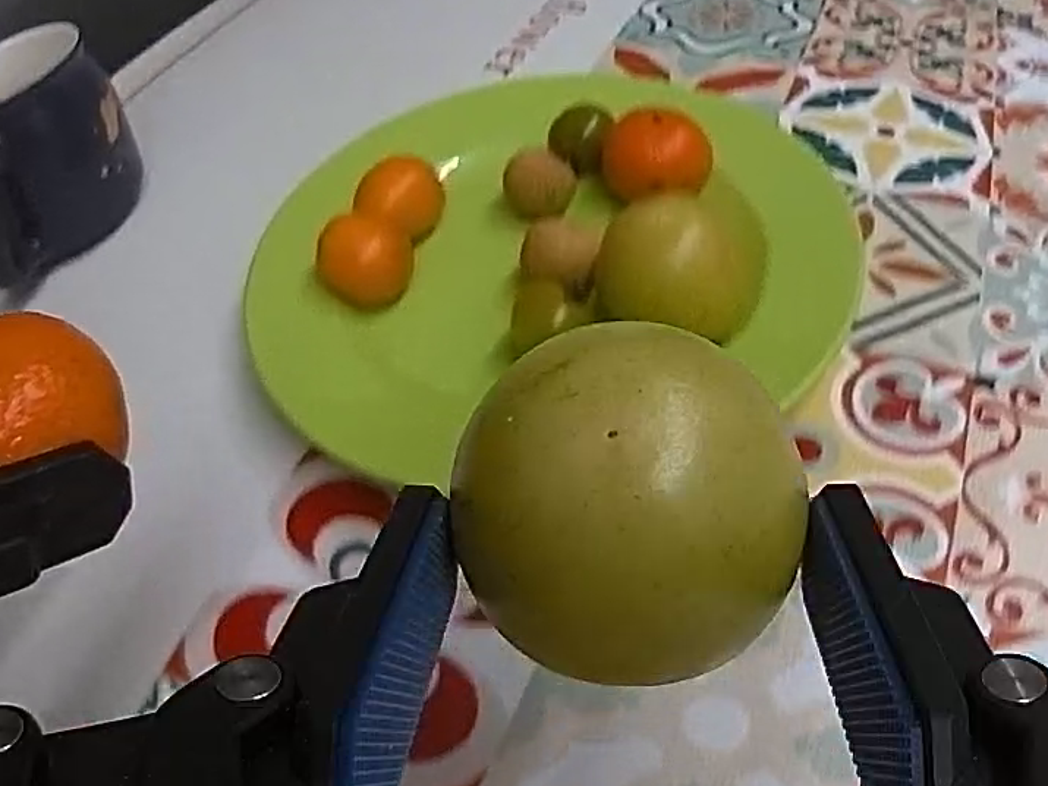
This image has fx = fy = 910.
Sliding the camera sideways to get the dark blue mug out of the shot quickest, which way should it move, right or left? Right.
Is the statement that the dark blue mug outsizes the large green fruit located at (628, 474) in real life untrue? No.
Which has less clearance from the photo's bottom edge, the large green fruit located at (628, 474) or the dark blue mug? The large green fruit.
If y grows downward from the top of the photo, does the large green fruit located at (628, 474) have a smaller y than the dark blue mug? No.
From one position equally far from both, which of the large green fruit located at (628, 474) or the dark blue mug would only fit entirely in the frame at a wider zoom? The dark blue mug.
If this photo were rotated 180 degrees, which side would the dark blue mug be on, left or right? Right.
